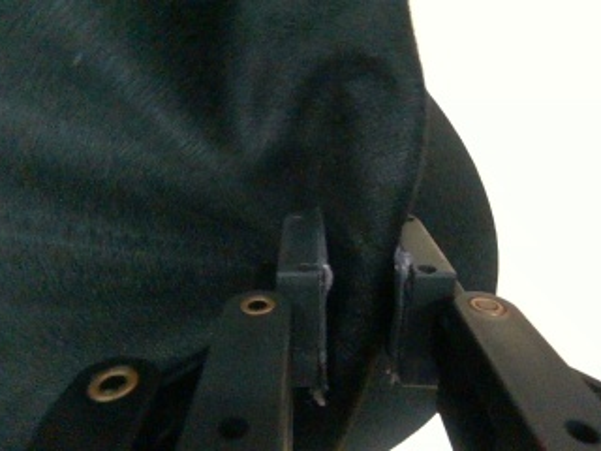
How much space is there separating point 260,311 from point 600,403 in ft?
0.17

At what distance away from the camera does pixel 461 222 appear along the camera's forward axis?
13.5cm

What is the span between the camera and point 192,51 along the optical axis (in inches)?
4.70

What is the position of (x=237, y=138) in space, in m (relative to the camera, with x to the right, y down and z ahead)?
(-0.018, -0.026, 0.120)

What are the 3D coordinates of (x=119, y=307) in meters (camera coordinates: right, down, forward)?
(-0.059, 0.027, 0.133)

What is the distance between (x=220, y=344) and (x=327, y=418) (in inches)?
1.59

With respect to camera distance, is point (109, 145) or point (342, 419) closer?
point (342, 419)

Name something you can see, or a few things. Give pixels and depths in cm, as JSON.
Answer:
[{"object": "hat", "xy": [117, 170], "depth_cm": 12.1}]

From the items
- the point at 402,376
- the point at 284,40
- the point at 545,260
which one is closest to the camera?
the point at 402,376

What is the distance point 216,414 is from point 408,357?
0.148 ft

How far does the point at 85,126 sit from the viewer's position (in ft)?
0.39

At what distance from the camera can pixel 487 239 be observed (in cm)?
13.6

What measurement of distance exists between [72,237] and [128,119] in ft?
0.13

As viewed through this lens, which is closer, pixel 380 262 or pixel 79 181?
pixel 380 262

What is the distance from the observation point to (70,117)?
11.9cm

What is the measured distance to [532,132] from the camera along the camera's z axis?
15.4cm

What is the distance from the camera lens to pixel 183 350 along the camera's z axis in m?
0.14

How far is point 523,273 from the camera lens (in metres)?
0.15
